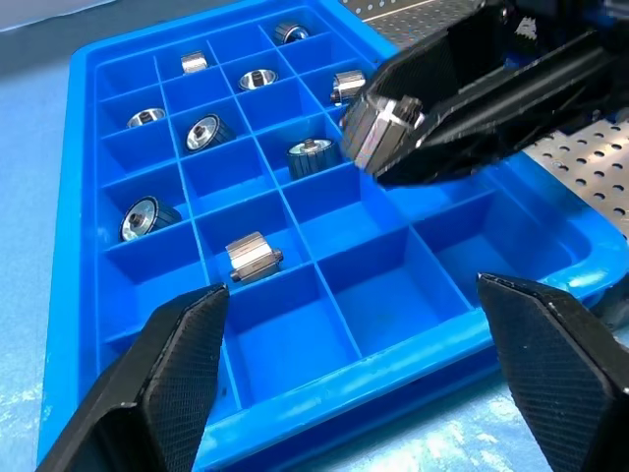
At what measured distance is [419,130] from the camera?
0.388ft

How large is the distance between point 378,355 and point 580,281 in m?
0.077

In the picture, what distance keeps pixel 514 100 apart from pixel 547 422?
84 millimetres

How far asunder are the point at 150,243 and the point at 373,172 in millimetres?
126

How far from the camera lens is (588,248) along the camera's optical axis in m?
0.145

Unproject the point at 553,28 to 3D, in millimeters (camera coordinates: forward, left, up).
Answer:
(128, -80, 71)

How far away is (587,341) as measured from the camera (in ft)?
0.215

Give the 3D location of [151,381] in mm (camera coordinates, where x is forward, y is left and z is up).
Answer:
(63, 27, -23)

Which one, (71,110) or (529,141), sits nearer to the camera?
(529,141)

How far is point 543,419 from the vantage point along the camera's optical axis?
77mm

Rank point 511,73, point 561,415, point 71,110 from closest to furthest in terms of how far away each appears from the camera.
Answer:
1. point 561,415
2. point 511,73
3. point 71,110

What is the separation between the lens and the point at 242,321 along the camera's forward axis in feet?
0.620

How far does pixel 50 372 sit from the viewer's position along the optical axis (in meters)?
0.135

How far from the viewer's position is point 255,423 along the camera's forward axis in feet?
0.391

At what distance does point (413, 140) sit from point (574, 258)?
0.293 ft

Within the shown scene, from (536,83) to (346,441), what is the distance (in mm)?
146

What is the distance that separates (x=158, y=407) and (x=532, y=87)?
4.88 inches

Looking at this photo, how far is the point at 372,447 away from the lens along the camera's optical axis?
0.157m

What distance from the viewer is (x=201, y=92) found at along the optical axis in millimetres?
290

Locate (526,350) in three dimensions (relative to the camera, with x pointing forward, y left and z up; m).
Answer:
(0.081, -0.044, -0.024)

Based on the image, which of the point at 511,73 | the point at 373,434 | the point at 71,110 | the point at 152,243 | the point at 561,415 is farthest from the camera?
the point at 71,110

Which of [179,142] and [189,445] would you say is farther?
[179,142]

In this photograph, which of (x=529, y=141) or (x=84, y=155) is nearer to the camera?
(x=529, y=141)
